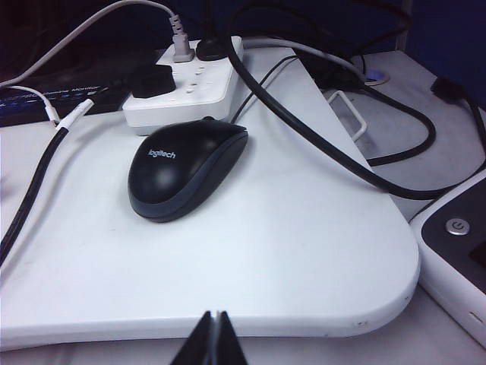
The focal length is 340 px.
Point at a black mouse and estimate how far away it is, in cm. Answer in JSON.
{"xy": [186, 170], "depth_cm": 21.1}
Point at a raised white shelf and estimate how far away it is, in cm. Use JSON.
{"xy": [288, 251], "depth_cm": 19.0}
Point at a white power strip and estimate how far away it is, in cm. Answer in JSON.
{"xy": [181, 91], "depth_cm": 30.4}
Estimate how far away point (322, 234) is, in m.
0.20
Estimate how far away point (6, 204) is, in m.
0.25
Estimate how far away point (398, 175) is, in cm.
30.9
